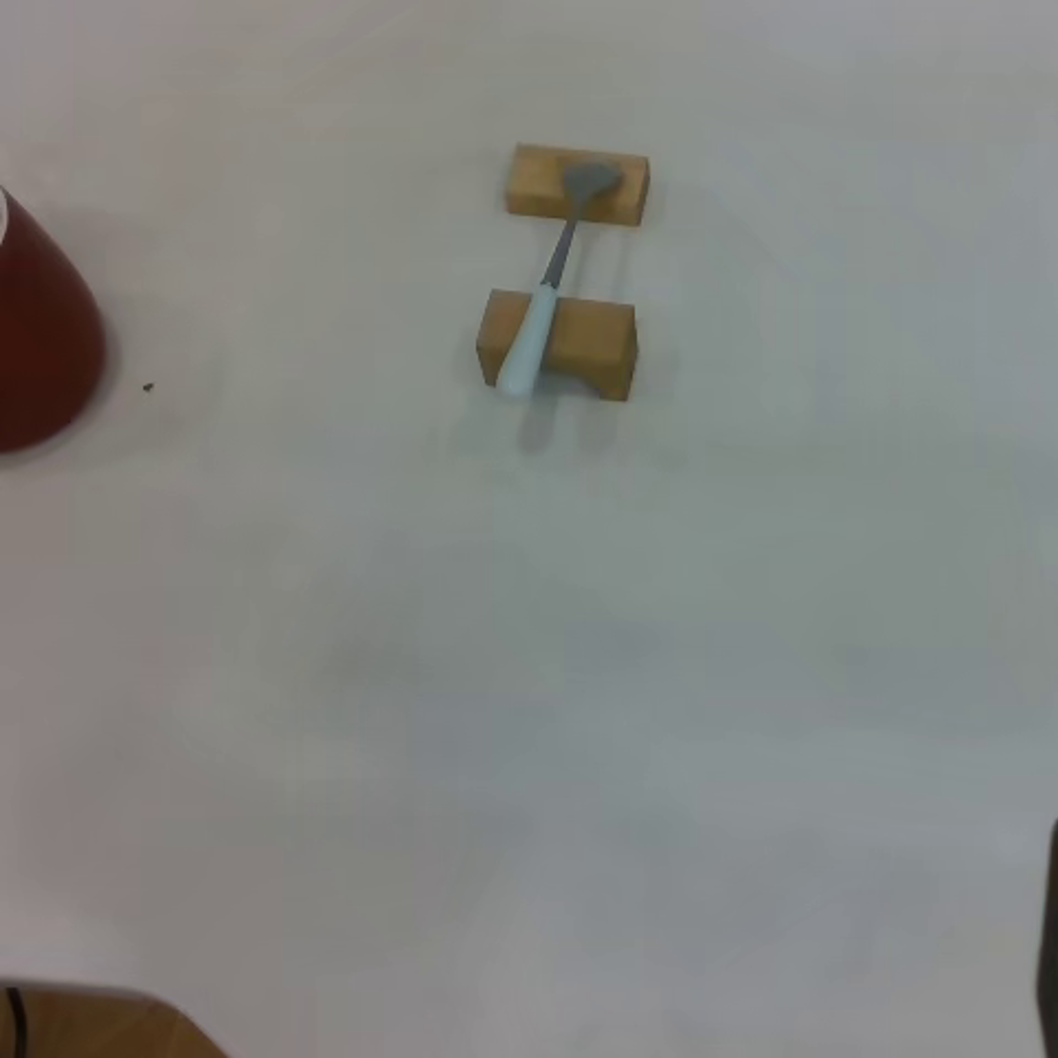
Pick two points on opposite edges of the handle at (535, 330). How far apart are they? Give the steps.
Real size ≈ 4.8 cm
Edge pixels: (510, 395), (552, 289)
Size in pixels = √((552 − 510)² + (395 − 289)²) = 114 px
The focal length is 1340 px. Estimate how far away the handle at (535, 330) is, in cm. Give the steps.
Distance = focal length × real size ÷ size in pixels = 1340 × 4.8 ÷ 114 = 56.4 cm
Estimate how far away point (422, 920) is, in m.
0.463
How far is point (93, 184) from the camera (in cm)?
63.2
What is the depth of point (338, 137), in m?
0.645
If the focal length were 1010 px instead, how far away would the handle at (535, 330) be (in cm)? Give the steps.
Distance = focal length × real size ÷ size in pixels = 1010 × 4.8 ÷ 114 = 42.5 cm
